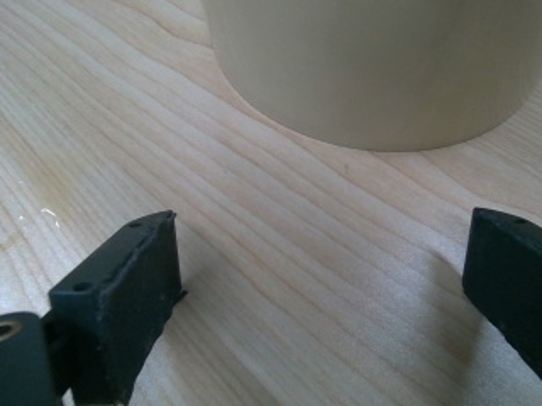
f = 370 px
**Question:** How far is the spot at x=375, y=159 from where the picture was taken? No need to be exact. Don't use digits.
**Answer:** One hundred twenty millimetres

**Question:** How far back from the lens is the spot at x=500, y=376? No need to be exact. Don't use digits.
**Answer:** Eighty-seven millimetres

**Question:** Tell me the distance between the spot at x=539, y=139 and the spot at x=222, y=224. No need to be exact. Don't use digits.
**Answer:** One hundred ten millimetres

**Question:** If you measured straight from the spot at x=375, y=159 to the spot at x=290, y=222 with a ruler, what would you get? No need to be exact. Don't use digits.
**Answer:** Thirty-six millimetres

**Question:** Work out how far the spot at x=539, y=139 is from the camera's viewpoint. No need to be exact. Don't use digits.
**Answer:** One hundred twenty millimetres

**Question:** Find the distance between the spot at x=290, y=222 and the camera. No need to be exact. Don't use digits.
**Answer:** One hundred ten millimetres

